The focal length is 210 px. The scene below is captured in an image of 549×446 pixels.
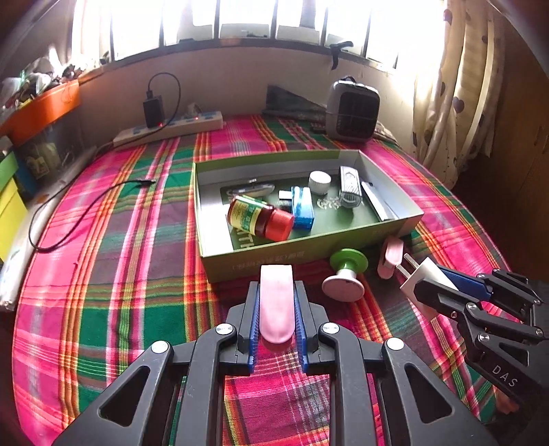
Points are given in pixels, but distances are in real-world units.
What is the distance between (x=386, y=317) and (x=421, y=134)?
0.586m

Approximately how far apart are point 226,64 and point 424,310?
58.0 centimetres

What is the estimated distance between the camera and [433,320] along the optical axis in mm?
148

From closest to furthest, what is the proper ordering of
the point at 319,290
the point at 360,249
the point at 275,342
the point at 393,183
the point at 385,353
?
the point at 385,353, the point at 275,342, the point at 319,290, the point at 360,249, the point at 393,183

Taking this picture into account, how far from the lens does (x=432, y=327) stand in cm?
14.3

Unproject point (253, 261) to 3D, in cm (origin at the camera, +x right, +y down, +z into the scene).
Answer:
(-1.6, 2.2, 15.8)

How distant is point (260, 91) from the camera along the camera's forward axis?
17.86 inches

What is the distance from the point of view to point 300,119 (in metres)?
0.480

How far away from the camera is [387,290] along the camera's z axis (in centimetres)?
17.2

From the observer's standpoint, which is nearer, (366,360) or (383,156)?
(366,360)

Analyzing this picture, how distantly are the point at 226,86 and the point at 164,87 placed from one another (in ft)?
0.525

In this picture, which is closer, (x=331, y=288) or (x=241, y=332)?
(x=241, y=332)

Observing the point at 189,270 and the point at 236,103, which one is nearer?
the point at 189,270

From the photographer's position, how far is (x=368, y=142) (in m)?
0.432

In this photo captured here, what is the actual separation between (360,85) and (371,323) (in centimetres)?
42.2

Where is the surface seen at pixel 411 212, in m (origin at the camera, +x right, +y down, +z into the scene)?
(0.169, -0.026, 0.218)

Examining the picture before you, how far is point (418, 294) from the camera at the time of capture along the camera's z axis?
0.122 meters

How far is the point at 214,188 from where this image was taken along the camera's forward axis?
0.820 ft

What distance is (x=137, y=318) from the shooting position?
0.136 metres

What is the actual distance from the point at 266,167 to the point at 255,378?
0.767ft

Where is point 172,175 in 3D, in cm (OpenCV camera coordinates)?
(-14.5, -8.3, 27.0)

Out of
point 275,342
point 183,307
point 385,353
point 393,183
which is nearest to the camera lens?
point 385,353

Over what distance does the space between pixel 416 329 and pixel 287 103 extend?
53.7cm
